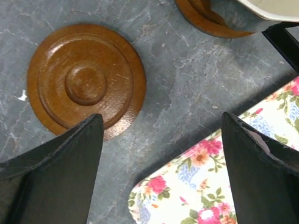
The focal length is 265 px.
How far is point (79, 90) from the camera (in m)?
0.245
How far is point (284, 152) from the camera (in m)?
0.089
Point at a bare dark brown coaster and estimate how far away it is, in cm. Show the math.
Pixel: (86, 80)
Edge pixels: (27, 74), (145, 87)
Apparent size = √((145 − 27)² + (87 − 74)²) = 119 px
Actual size ≈ 10.8 cm
Depth = focal length × actual size ÷ apparent size = 265 × 10.8 ÷ 119 = 24.1 cm
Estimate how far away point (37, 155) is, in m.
0.089
